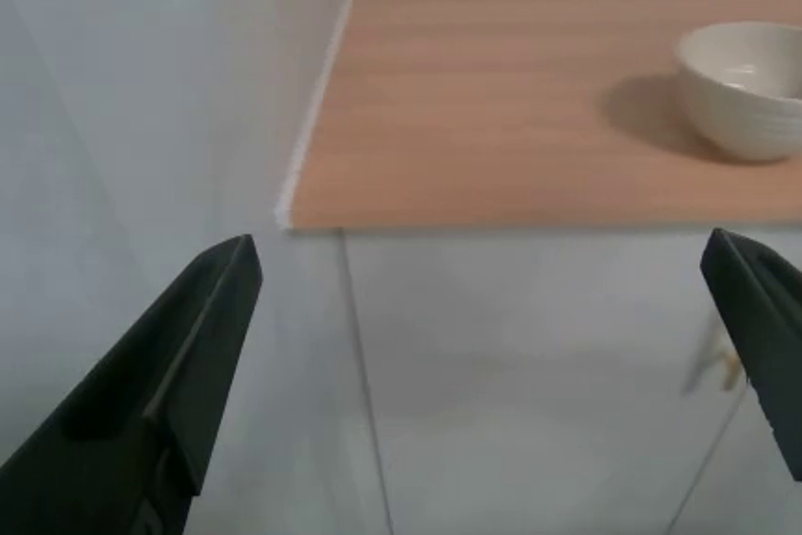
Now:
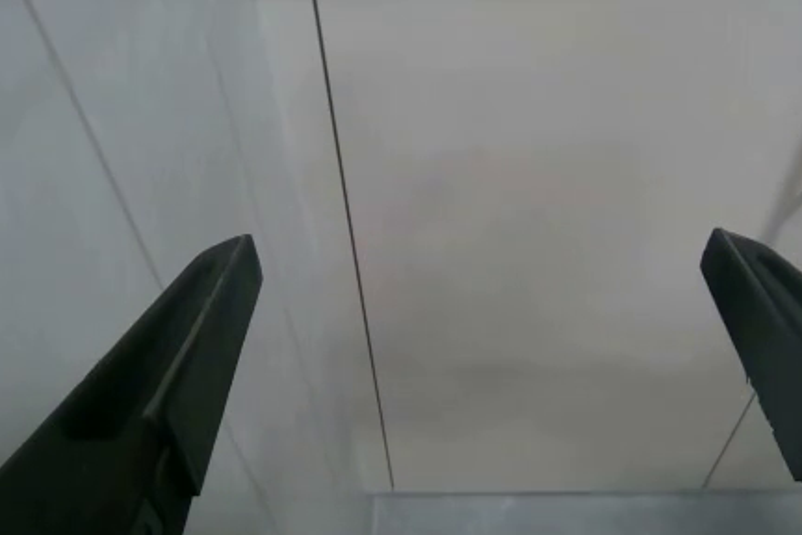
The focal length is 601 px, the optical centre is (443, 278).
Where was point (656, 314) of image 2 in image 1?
[605, 435]
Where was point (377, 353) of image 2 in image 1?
[382, 462]
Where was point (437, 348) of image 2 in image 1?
[429, 458]
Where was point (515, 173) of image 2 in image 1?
[487, 352]
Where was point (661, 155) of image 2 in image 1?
[599, 340]
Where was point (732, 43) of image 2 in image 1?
[645, 277]
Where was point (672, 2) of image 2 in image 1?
[599, 256]
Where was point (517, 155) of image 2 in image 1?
[488, 342]
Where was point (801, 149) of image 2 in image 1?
[706, 335]
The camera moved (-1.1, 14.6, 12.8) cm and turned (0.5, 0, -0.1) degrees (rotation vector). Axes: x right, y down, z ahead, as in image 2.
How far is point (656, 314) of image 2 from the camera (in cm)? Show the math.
Match in image 1: (605, 435)
Lens distortion: small
Without the rotation = (605, 435) rotated by (-0.5, 0, 0.1) degrees = (605, 441)
Disparity in y = 441 - 314 = 127 px
Pixels from centre = 441 - 278 = 163 px
Depth = (focal length × move down - pixels from centre × move ahead) / disparity = (601 × 14.6 - 163 × 12.8) / 127 = (8774.6 - 2086.4) / 127 = 6688.2 / 127 = 52.7 cm
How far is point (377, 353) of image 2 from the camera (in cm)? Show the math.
Match in image 1: (382, 462)
Lens distortion: small
Without the rotation = (382, 462) rotated by (-0.5, 0, 0.1) degrees = (382, 468)
Disparity in y = 468 - 353 = 115 px
Pixels from centre = 468 - 278 = 190 px
Depth = (focal length × move down - pixels from centre × move ahead) / disparity = (601 × 14.6 - 190 × 12.8) / 115 = (8774.6 - 2432) / 115 = 6342.6 / 115 = 55.2 cm
